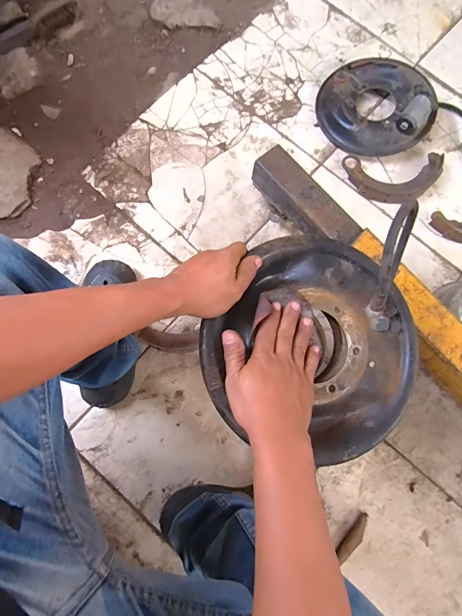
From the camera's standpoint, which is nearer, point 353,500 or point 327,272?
point 327,272

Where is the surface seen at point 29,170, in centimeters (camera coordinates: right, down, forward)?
(-44.6, -30.4, 79.9)

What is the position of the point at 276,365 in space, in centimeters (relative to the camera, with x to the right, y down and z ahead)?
(4.7, 5.9, 37.3)

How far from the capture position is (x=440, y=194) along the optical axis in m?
0.839

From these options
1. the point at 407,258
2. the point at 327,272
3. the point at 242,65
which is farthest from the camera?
the point at 242,65

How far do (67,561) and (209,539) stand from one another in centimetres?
24.0

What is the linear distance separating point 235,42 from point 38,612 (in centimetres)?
113.0

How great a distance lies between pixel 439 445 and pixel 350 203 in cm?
52.7

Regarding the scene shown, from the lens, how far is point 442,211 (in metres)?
0.808

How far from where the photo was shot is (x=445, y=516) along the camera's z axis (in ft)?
2.244

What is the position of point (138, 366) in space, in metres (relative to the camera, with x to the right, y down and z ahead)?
(-0.186, 0.117, 0.724)

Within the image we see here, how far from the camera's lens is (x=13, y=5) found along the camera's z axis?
0.894 meters

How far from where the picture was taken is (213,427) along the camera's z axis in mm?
701

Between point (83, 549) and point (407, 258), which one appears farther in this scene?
point (407, 258)

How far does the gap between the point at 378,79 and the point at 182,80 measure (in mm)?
470

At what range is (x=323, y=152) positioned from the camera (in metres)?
0.854

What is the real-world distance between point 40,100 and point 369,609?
1.112m

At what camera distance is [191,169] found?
0.834m

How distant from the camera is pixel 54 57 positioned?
2.898 ft

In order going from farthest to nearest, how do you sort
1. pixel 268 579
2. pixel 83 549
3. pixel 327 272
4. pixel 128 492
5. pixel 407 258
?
pixel 407 258 → pixel 128 492 → pixel 327 272 → pixel 83 549 → pixel 268 579

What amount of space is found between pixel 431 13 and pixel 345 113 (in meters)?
0.419

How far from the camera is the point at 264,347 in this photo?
398mm

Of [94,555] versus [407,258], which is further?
[407,258]
